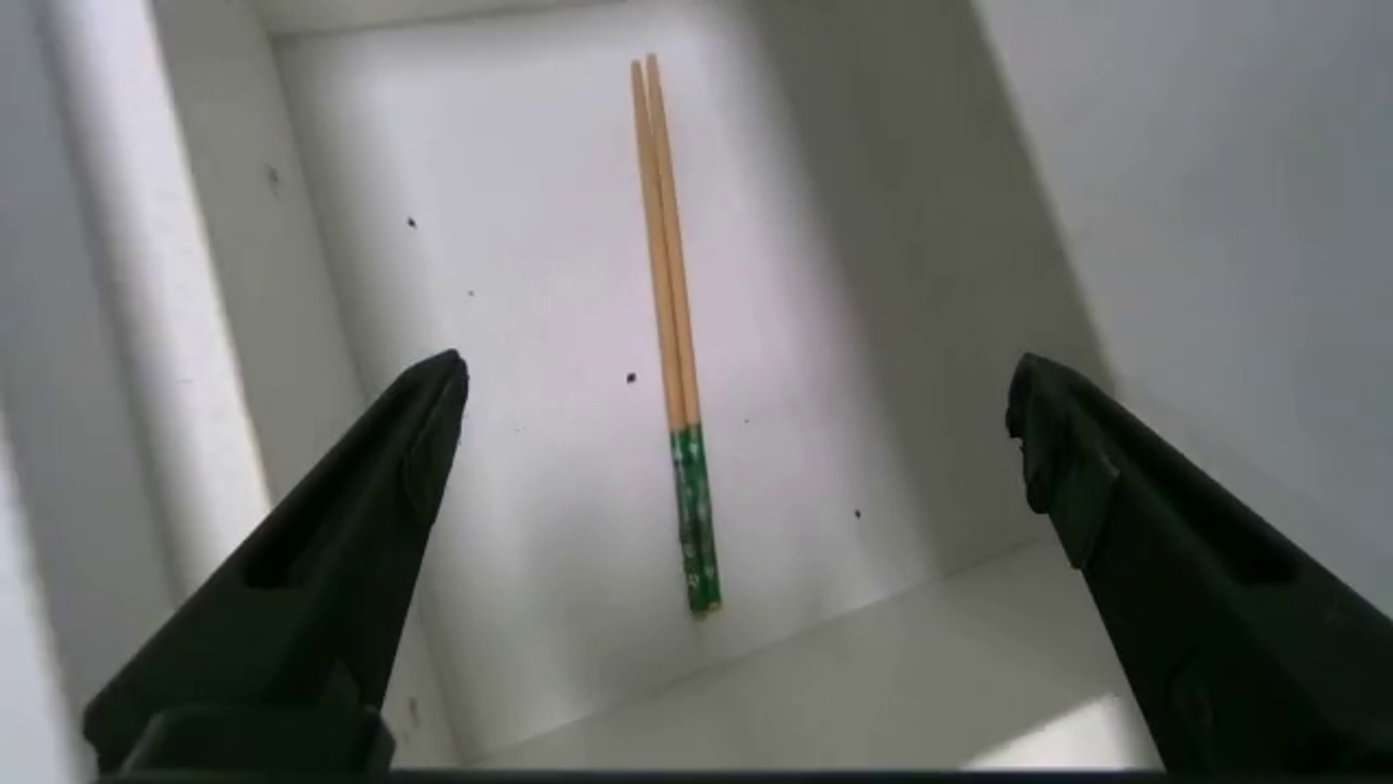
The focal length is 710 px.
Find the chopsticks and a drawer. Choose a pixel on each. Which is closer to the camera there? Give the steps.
Chopsticks: pixel (680, 349), depth: about 30.1 cm
Drawer: pixel (131, 327), depth: about 12.5 cm
Compare the depths: 12.5 < 30.1
Answer: drawer
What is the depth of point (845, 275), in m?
0.324
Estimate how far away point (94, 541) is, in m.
0.107
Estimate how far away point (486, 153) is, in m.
0.297
